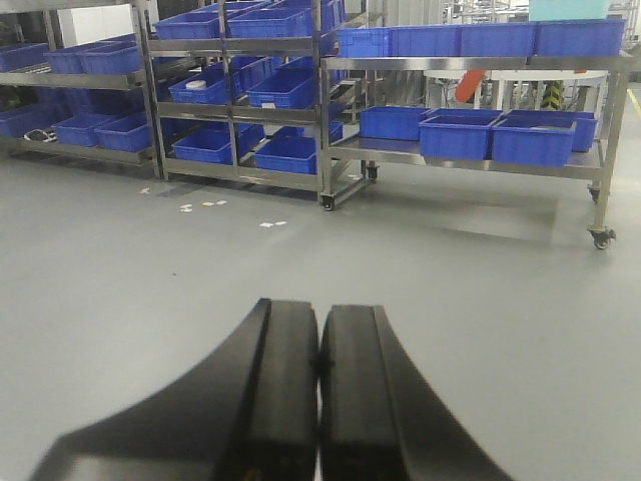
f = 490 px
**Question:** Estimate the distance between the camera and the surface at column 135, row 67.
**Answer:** The camera is 3.34 meters from the surface at column 135, row 67.

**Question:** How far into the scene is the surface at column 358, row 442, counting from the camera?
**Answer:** It's 0.07 meters away.

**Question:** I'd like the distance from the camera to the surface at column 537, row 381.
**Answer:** Around 1.49 meters.

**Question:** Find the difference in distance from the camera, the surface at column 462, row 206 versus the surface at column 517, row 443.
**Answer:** by 1.44 meters

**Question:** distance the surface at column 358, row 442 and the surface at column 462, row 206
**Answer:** It comes to 2.80 meters.

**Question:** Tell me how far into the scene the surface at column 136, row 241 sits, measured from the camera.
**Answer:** 2.52 meters from the camera.

